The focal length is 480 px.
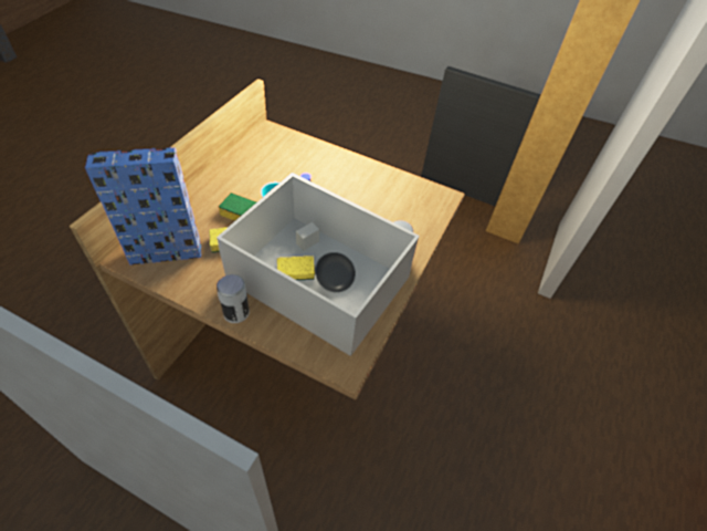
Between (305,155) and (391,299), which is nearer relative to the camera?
(391,299)

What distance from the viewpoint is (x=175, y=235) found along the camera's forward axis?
1.246 metres

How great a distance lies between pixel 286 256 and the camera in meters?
1.354

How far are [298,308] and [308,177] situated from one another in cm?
40.1

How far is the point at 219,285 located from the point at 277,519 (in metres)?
0.876

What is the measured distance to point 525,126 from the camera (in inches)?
85.64

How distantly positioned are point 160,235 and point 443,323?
1255 millimetres

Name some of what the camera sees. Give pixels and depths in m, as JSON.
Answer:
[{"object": "bowl", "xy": [335, 272], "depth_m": 1.308}, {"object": "box", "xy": [146, 204], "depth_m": 1.150}, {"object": "block", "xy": [307, 236], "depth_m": 1.336}, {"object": "can", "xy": [233, 298], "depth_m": 1.122}]

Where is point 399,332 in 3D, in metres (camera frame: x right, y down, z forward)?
(0.193, 0.282, 2.019)

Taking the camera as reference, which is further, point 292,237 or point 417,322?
point 417,322

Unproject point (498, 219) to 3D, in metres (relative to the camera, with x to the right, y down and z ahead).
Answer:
(0.712, -0.225, 2.344)

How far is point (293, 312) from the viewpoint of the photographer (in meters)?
1.190

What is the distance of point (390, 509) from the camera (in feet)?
5.191

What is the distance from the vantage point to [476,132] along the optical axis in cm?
230.6

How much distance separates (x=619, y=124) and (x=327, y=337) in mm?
1592

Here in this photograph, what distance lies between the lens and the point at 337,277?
1.306 metres

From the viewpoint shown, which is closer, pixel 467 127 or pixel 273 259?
pixel 273 259

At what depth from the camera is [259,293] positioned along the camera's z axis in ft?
4.034
